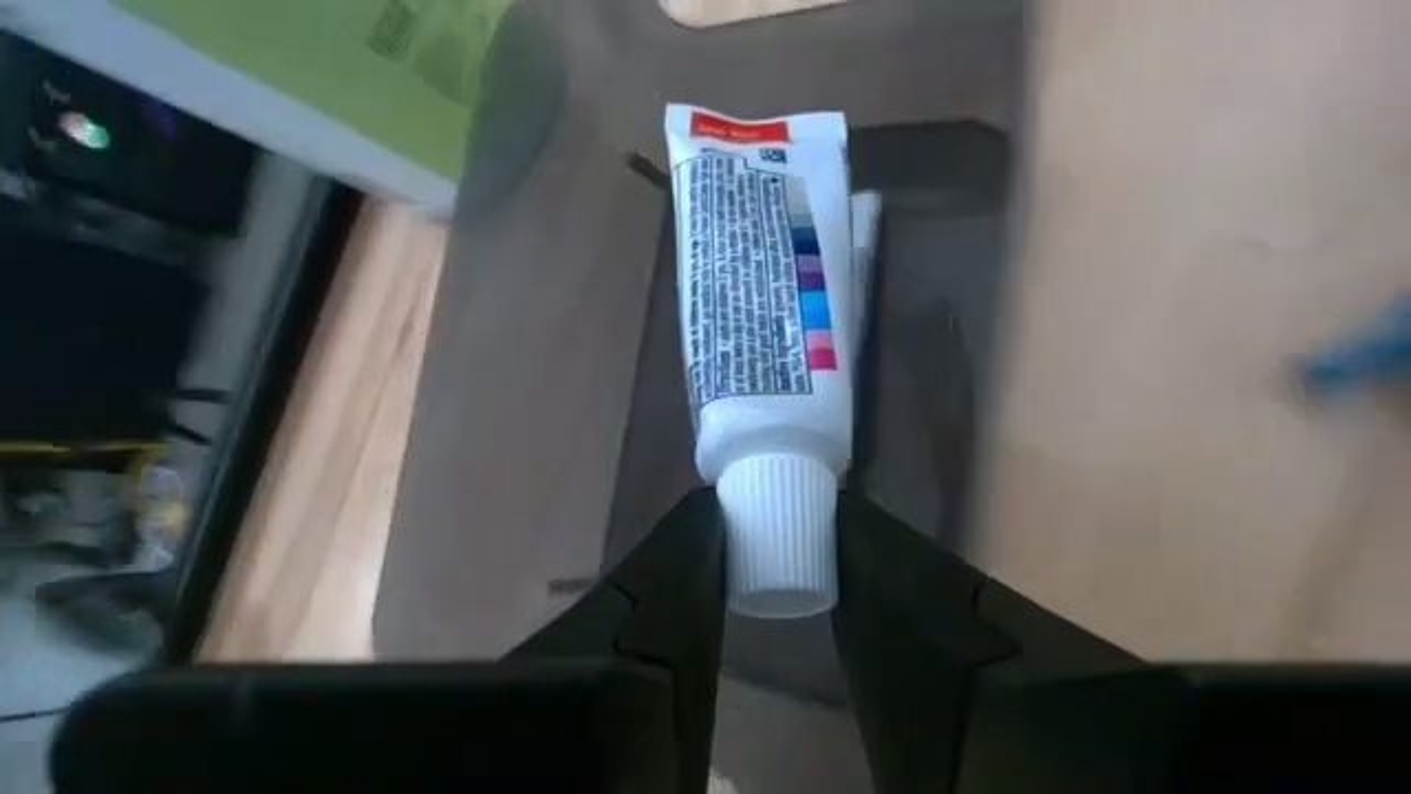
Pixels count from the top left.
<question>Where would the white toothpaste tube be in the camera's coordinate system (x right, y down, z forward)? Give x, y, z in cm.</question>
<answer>(0.7, -1.8, 11.1)</answer>
